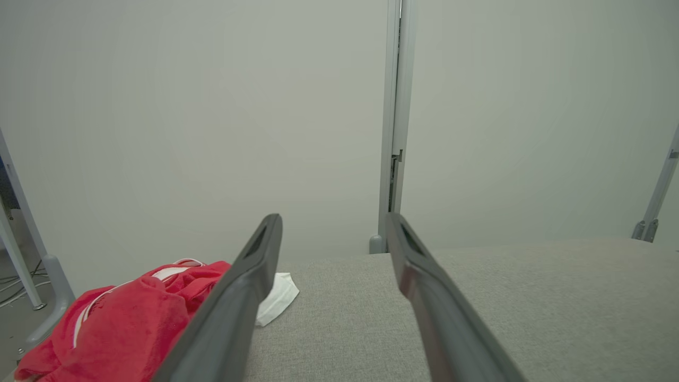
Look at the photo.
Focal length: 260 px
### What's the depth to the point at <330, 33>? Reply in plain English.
The camera sees the point at <330, 33> at a depth of 0.600 m.

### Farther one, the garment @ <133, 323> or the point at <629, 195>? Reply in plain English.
Ranking the garment @ <133, 323> and the point at <629, 195> by depth, the farther comes out as the point at <629, 195>.

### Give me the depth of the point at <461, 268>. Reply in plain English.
In this image, the depth of the point at <461, 268> is roughly 0.407 m.

